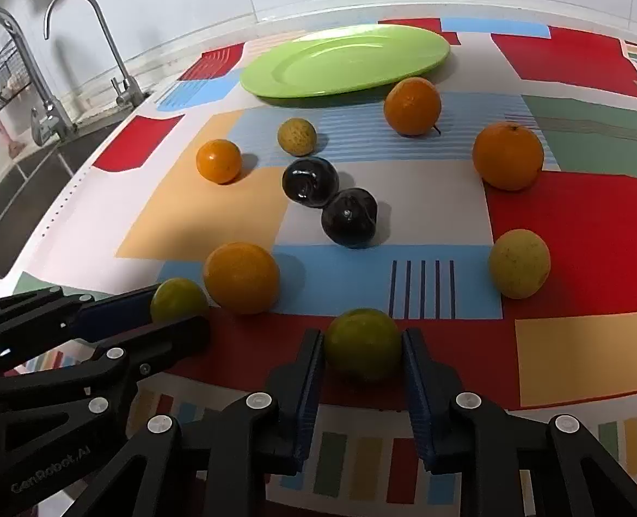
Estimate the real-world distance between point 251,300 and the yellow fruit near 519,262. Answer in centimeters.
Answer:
11 cm.
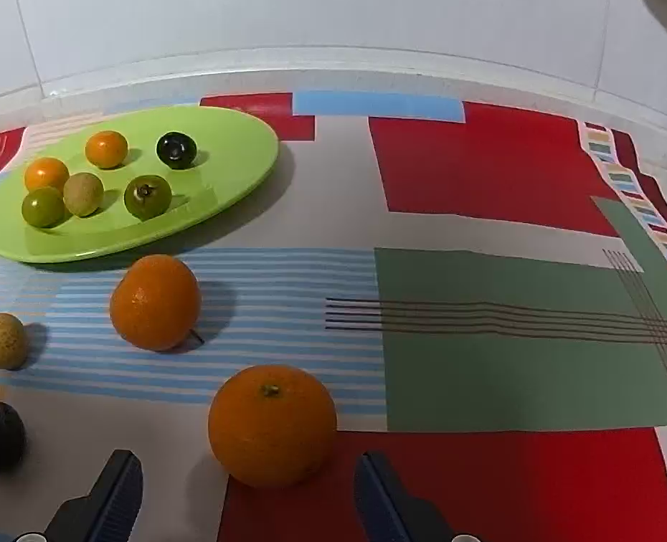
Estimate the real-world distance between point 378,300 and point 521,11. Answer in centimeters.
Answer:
34 cm.
